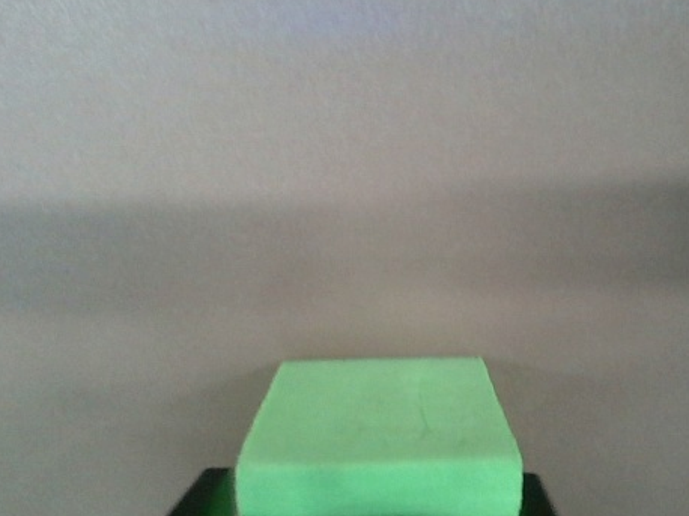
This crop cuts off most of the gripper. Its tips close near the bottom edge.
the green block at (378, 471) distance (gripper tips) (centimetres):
5.2
